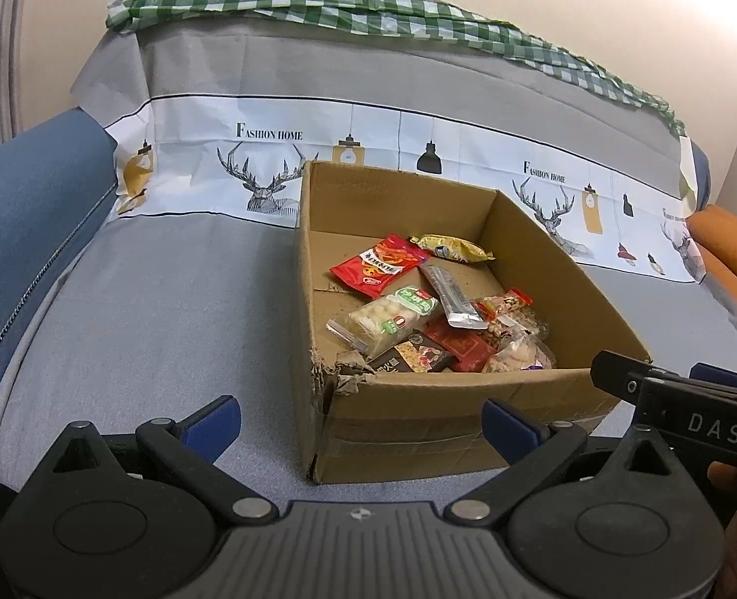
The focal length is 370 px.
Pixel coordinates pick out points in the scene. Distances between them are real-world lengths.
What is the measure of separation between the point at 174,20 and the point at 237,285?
535mm

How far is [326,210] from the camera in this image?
47.9 centimetres

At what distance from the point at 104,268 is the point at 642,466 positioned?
52.5 cm

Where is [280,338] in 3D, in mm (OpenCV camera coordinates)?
(-89, 39, 366)

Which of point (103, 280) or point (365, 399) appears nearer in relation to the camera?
point (365, 399)

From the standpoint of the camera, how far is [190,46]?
50.3cm

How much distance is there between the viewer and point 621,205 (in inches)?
32.08

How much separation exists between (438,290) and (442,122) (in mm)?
454

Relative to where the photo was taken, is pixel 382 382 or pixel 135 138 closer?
pixel 382 382

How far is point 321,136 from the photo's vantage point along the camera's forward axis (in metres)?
0.645

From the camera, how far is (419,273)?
1.517 ft

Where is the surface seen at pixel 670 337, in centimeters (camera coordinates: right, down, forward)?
(57.5, 6.6, 53.1)

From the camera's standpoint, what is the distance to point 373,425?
0.205 meters

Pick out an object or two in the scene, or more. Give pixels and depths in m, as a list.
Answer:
- covered sofa (164, 316): 0.349 m
- cardboard box (454, 416): 0.214 m

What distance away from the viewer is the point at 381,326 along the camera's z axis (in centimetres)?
32.7

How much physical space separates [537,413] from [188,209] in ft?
1.750

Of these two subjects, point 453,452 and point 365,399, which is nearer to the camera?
point 365,399

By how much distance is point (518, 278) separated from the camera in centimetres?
45.0
